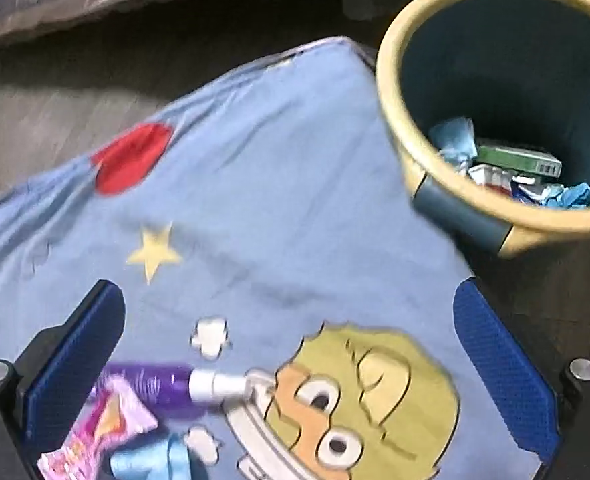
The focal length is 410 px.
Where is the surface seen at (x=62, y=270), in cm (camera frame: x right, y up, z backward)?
(-21.6, -3.6, -34.1)

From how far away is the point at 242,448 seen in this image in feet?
0.802

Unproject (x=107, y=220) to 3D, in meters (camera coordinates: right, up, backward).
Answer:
(-0.169, 0.013, -0.343)

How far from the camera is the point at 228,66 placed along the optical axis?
70.4 cm

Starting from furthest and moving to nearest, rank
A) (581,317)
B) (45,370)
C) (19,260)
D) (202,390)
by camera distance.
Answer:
1. (581,317)
2. (19,260)
3. (202,390)
4. (45,370)

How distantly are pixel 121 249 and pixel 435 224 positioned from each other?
25.0 cm

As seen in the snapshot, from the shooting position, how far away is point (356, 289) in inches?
10.31

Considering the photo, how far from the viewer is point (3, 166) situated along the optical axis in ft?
2.689

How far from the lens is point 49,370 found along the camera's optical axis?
7.2 centimetres

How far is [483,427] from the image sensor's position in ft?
0.684

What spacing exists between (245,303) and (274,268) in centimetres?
3.1

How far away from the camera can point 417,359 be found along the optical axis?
0.234 meters

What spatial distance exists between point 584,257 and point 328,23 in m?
0.582

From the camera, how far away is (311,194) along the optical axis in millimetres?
295

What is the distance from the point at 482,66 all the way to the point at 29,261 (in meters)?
0.509

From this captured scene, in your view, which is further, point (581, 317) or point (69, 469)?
point (581, 317)

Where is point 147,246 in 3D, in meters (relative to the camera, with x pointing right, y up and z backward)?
(-0.121, -0.008, -0.323)

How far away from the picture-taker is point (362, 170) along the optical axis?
288 millimetres

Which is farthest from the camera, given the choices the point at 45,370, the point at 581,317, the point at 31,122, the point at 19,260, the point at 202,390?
the point at 31,122

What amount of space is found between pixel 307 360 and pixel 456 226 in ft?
0.413

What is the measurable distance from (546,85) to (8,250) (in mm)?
606

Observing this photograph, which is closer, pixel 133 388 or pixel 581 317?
pixel 133 388

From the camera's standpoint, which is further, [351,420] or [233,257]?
[233,257]
